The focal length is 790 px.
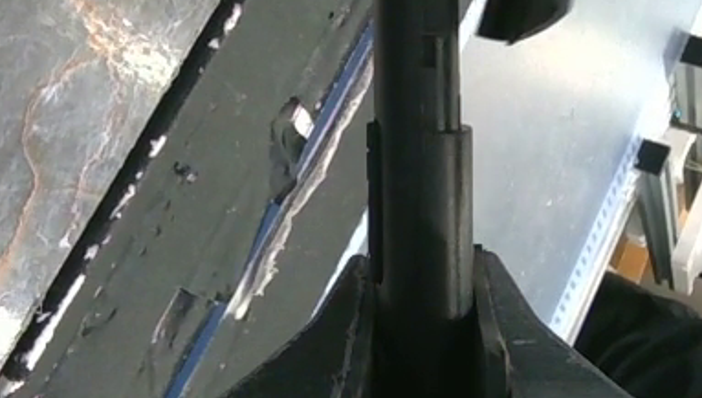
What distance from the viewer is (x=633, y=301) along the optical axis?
1062mm

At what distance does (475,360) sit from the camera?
0.339 ft

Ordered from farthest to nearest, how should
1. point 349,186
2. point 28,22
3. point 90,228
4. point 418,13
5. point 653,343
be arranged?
point 653,343 → point 349,186 → point 90,228 → point 28,22 → point 418,13

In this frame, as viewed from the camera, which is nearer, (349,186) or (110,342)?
(110,342)

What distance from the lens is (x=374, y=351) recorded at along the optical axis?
0.103 m

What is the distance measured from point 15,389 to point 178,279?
0.177ft

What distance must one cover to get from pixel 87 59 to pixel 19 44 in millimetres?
18

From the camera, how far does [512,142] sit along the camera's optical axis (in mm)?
431

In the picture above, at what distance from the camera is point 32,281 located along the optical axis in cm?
20.5

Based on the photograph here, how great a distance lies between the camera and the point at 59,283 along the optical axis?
8.37 inches

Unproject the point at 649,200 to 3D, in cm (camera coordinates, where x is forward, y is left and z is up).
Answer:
(75.9, -29.7, -0.2)

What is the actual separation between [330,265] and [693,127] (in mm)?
619

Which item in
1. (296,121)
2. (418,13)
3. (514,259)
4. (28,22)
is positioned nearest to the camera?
(418,13)

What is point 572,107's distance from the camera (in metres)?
0.497

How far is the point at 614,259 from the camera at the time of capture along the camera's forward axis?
99.5 centimetres

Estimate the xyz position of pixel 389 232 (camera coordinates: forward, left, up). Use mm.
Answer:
(101, -5, -4)

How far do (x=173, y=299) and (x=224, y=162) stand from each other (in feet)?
0.146

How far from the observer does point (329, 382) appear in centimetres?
8.7

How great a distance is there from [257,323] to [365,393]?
19.5 cm

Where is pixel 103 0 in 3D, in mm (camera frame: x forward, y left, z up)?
(192, 58, 47)

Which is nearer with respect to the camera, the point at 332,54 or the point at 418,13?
the point at 418,13

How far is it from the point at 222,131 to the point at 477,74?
164 millimetres

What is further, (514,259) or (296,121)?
(514,259)
